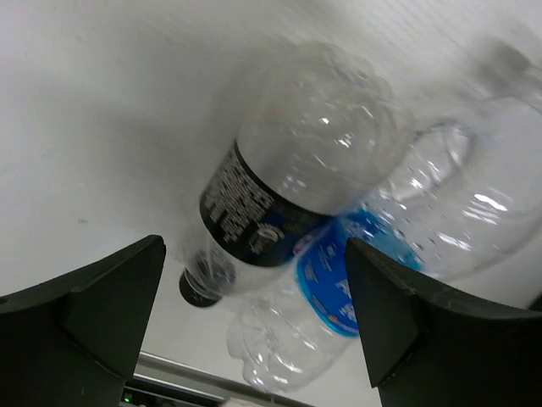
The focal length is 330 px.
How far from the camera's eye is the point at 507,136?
0.167 metres

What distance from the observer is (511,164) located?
0.177 m

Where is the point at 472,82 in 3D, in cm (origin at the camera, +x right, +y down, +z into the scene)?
(9.6, -5.7, 15.1)

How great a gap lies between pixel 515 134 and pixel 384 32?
0.289 feet

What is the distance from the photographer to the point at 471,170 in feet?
0.590

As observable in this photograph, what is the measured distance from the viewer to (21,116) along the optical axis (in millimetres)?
170

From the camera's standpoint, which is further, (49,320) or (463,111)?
(463,111)

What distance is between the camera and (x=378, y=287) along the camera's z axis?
0.105 meters

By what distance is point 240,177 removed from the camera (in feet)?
0.433

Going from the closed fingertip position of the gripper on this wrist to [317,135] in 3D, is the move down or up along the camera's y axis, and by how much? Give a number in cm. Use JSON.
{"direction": "up", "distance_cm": 4.2}

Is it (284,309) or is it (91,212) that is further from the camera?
(284,309)

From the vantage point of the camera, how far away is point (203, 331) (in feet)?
0.944

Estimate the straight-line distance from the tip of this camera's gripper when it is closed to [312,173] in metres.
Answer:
0.046

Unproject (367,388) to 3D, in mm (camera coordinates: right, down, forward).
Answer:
(107, 189, 343)

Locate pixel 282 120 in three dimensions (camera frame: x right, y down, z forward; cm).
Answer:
(0.6, -3.1, 11.9)

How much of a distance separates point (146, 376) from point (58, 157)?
9.82 inches

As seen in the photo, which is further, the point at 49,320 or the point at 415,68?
the point at 415,68

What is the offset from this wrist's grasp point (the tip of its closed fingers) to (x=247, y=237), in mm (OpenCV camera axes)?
(-2, -4, -9)

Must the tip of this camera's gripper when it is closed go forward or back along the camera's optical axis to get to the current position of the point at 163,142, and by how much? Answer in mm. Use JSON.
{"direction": "forward", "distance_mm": 28}

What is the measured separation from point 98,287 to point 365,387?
13.06 inches

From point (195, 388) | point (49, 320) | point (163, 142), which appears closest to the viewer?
point (49, 320)

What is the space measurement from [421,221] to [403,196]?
0.025 meters

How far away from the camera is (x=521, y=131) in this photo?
6.49 inches

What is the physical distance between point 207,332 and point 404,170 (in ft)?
0.689

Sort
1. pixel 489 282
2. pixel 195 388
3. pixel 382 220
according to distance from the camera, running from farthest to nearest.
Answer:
1. pixel 195 388
2. pixel 489 282
3. pixel 382 220

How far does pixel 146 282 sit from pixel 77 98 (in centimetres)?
10.1

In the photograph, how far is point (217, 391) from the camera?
14.08 inches
